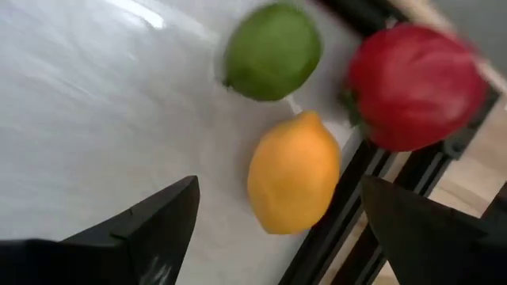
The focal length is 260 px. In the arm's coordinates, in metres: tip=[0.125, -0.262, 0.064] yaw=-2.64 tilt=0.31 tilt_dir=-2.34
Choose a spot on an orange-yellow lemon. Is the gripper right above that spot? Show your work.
Orange-yellow lemon: at (293, 172)
Where the gripper would land: (257, 161)
Error right in the image ≈ 0.013 m
Error up in the image ≈ -0.001 m
Image right, in the arm's axes = (cos(yaw), sin(yaw)) = (cos(-2.64), sin(-2.64)) = (-0.877, -0.481)
Image up, in the arm's axes = (-sin(yaw), cos(yaw)) = (0.481, -0.877)
Move = error right × image right + error up × image up = 0.013 × (-0.877, -0.481) + (-0.001) × (0.481, -0.877) = (-0.012, -0.005) m
New position = tip + move = (0.125, -0.262) + (-0.012, -0.005) = (0.113, -0.267) m
Distance to move = √((-0.012)² + (-0.005)²) = 0.013 m
Lined up (within 0.02 m)? 0.013 < 0.02, so yes
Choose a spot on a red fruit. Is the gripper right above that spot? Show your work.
Red fruit: at (414, 84)
Where the gripper would land: (257, 161)
Error right in the image ≈ 0.064 m
Error up in the image ≈ 0.042 m
Image right, in the arm's axes = (cos(yaw), sin(yaw)) = (cos(-2.64), sin(-2.64)) = (-0.877, -0.481)
Image up, in the arm's axes = (-sin(yaw), cos(yaw)) = (0.481, -0.877)
Move = error right × image right + error up × image up = 0.064 × (-0.877, -0.481) + 0.042 × (0.481, -0.877) = (-0.036, -0.068) m
New position = tip + move = (0.125, -0.262) + (-0.036, -0.068) = (0.089, -0.330) m
Distance to move = √((-0.036)² + (-0.068)²) = 0.077 m
Lined up (within 0.02 m)? 0.077 ≥ 0.02, so no
